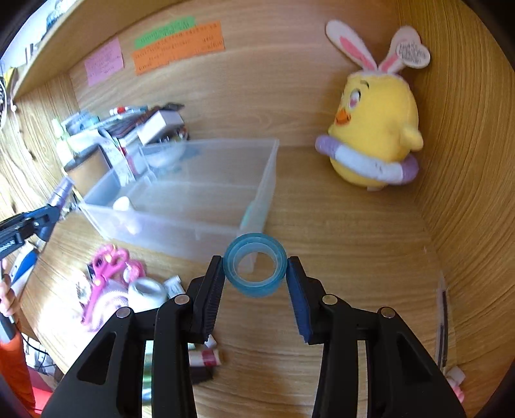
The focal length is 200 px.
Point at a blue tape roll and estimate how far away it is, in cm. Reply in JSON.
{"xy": [251, 243], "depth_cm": 12.2}
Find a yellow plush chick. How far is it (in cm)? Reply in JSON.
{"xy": [372, 132], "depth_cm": 19.2}
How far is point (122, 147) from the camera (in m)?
0.318
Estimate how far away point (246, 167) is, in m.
0.291
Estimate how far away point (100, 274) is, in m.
0.190
